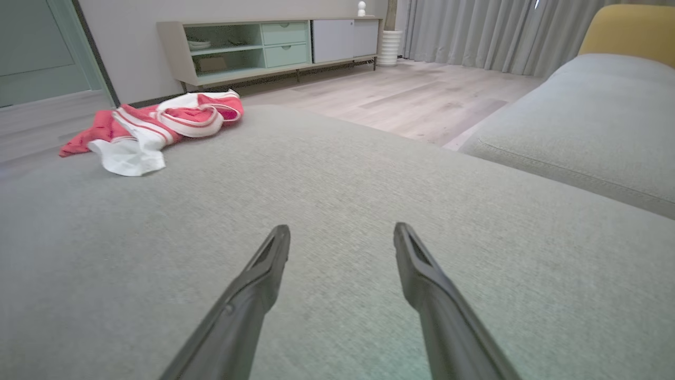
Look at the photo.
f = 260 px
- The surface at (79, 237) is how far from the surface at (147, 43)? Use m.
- 2.159 m
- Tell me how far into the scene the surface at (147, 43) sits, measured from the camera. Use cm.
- 170.5 cm
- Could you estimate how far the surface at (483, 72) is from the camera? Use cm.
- 285.0 cm
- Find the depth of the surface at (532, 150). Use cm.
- 43.9 cm
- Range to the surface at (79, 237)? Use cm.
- 22.7 cm
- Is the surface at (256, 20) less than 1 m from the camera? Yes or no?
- no
